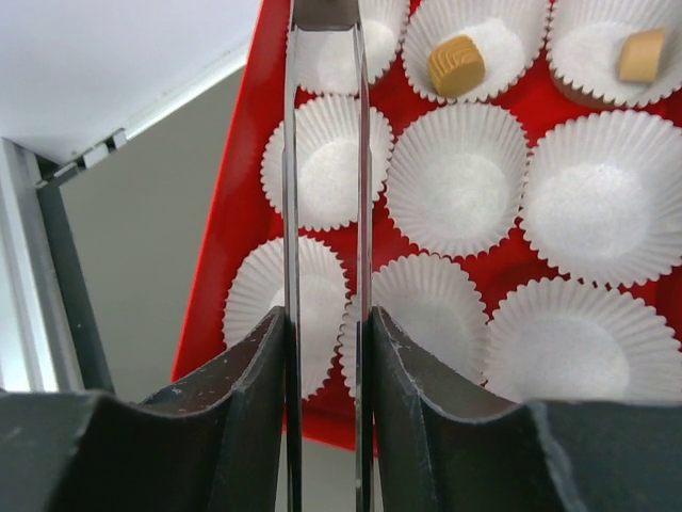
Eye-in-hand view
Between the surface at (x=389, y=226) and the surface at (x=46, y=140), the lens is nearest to the surface at (x=389, y=226).
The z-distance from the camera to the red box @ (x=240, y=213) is 0.210 m.
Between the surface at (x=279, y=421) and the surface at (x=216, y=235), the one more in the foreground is the surface at (x=279, y=421).
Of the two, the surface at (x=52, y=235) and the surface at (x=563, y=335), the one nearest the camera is the surface at (x=563, y=335).
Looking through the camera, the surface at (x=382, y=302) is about 0.210 m away.
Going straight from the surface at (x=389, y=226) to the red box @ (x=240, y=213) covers 0.079 m.
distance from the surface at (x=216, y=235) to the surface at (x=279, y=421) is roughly 0.107 m
